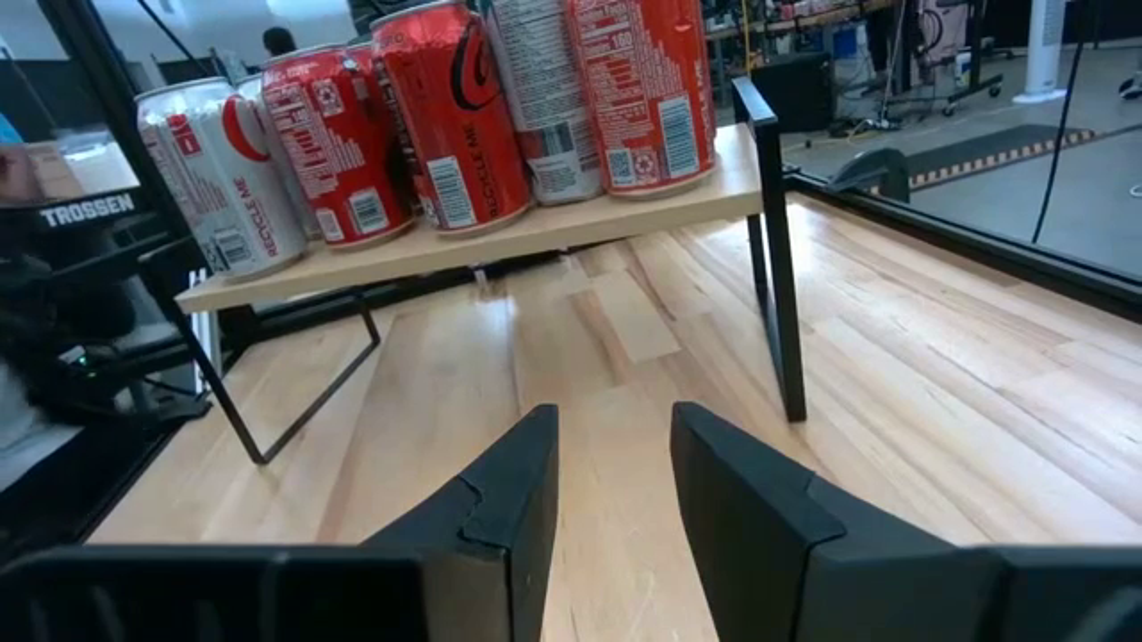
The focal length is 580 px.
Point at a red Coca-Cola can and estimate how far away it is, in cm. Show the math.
Location: (434, 61)
Opposite edges: (409, 132), (506, 102)
Span in the image = sqrt((506 - 409)**2 + (132 - 102)**2) = 102 px
Actual span ~ 5.7 cm
Depth = focal length * actual span / span in the image = 580 * 5.7 / 102 = 32.4 cm
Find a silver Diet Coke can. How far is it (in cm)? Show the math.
Location: (200, 131)
Opposite edges: (182, 84), (258, 274)
Span in the image = sqrt((258 - 182)**2 + (274 - 84)**2) = 205 px
Actual span ~ 12.1 cm
Depth = focal length * actual span / span in the image = 580 * 12.1 / 205 = 34.2 cm
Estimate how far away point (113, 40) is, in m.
0.593
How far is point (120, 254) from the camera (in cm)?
77.2
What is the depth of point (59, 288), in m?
0.722
